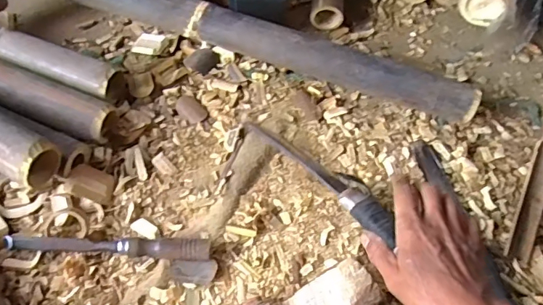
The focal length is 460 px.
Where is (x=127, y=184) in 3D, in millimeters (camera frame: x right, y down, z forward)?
(-189, 42, 599)

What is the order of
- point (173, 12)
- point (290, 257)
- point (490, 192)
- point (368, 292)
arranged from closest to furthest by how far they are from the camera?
point (368, 292)
point (290, 257)
point (490, 192)
point (173, 12)

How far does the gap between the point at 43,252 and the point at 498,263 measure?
553 mm

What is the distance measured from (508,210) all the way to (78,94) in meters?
0.591

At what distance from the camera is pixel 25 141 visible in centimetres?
51.0

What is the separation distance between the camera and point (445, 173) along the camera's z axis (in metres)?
0.643

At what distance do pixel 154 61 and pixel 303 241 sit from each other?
36.0 centimetres

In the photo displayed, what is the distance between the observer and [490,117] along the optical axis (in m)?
0.706

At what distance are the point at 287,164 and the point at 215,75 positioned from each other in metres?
0.179

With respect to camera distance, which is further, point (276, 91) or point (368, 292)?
point (276, 91)

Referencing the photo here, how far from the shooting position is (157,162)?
2.032 feet

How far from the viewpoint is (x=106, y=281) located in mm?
536

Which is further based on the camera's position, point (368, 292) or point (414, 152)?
point (414, 152)

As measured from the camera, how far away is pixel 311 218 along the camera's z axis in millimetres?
599

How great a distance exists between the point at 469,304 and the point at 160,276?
0.331 metres

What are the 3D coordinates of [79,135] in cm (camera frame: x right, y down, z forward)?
(-25.3, -2.3, 59.9)

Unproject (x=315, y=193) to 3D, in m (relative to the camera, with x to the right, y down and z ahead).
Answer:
(0.058, 0.055, 0.617)

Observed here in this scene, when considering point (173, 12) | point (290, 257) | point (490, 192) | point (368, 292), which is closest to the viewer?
point (368, 292)

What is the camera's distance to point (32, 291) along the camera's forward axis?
0.518 metres

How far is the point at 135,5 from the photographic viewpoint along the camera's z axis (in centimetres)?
71.6

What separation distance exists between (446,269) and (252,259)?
230mm

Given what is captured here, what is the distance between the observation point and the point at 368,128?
0.669 meters

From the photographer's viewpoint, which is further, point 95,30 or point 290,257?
point 95,30
